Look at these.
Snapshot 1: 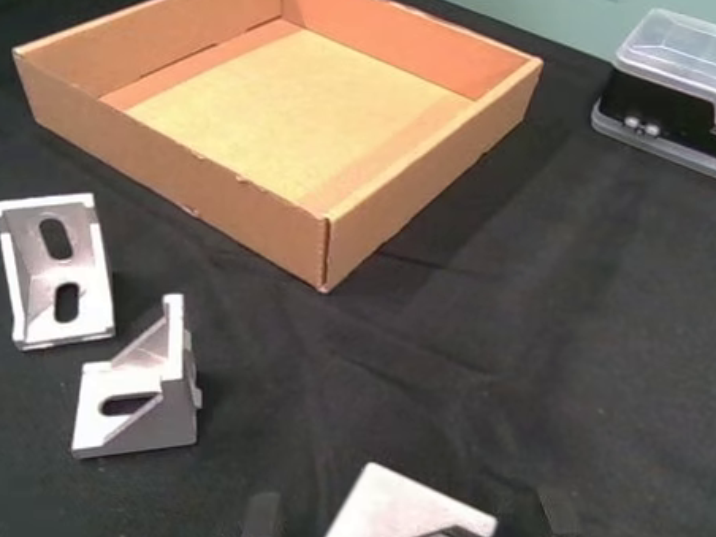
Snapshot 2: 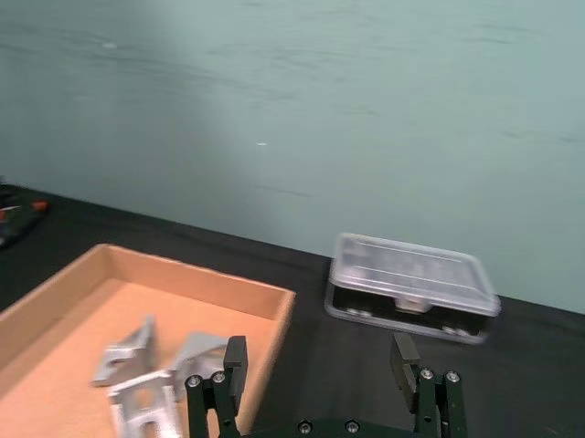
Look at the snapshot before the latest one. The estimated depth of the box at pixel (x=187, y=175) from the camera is 28.0 cm.
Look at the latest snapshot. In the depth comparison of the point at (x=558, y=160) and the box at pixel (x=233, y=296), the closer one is the box at pixel (x=233, y=296).
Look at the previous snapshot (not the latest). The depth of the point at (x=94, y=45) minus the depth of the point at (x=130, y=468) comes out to 13.9 cm.
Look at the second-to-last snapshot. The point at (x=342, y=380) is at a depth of 24.0 cm.
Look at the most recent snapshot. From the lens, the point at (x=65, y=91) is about 75.5 cm away.
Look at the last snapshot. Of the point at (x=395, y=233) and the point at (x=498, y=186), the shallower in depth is the point at (x=498, y=186).
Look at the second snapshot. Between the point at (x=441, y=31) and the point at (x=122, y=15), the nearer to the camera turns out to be the point at (x=441, y=31).
